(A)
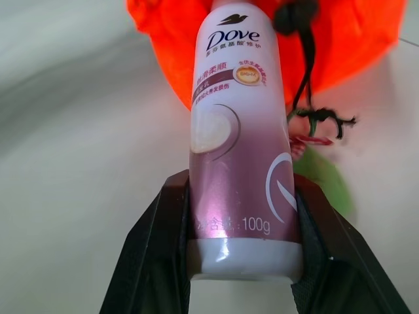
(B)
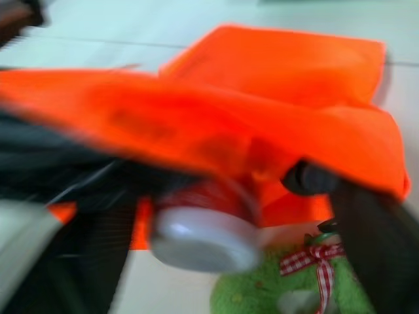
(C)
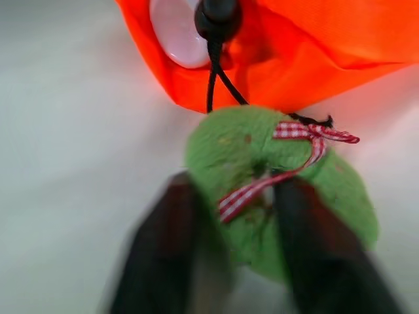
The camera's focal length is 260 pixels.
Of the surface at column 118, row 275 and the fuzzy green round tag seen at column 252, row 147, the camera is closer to the surface at column 118, row 275.
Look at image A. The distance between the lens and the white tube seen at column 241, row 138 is 3.0 inches.
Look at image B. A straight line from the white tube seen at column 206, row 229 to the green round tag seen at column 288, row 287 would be 3.2 inches long.
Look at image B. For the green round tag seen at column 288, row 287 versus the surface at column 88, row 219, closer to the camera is the surface at column 88, row 219.
